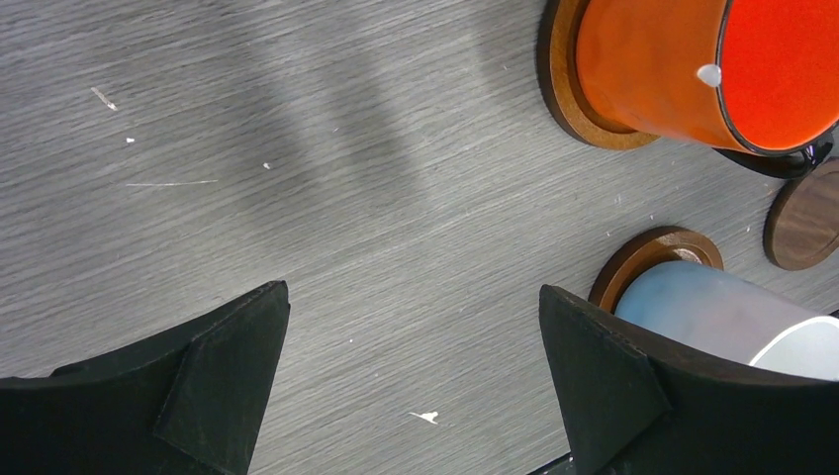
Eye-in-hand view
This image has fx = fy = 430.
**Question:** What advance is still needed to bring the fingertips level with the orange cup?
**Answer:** 80 millimeters

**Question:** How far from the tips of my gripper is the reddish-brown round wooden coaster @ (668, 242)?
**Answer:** 212 millimeters

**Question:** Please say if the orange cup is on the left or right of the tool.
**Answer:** right

